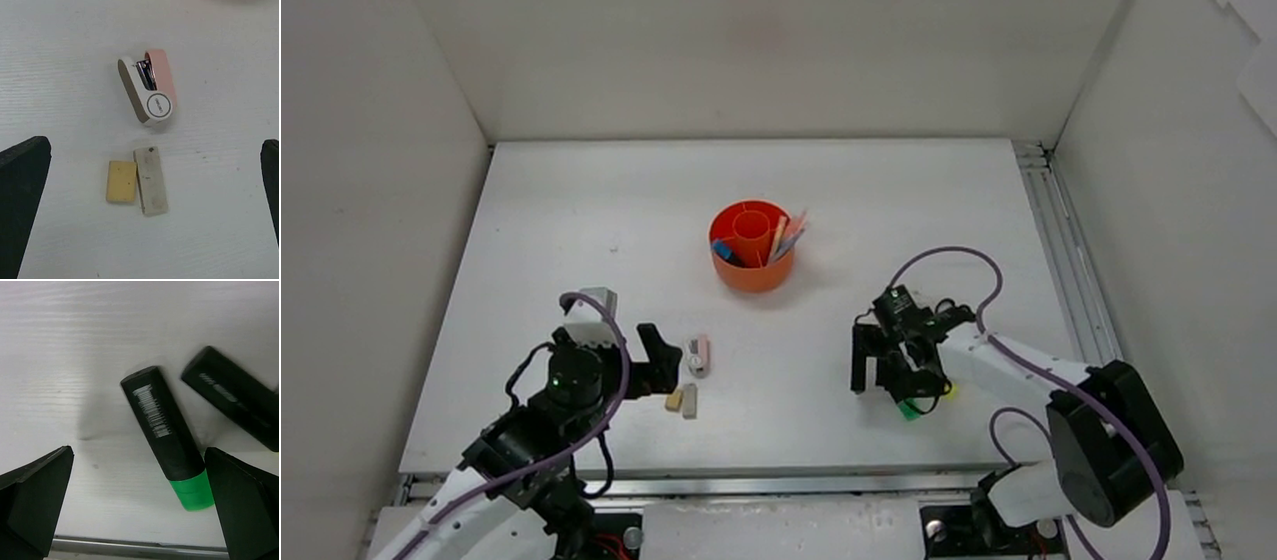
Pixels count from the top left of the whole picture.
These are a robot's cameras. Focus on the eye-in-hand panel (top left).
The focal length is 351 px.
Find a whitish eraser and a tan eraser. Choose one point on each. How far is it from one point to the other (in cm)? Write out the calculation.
Whitish eraser: pixel (151, 180), depth: about 28.9 cm
Tan eraser: pixel (121, 181), depth: about 28.1 cm
Difference in the image plane: about 2.4 cm
Depth difference = 28.9 - 28.1 = 0.8 cm
Straight-line distance = sqrt(difference in the image plane^2 + depth difference^2) = sqrt(2.4^2 + 0.8^2) = 2.5 cm
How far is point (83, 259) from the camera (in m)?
0.268
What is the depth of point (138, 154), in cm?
29.2
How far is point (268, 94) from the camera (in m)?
0.357
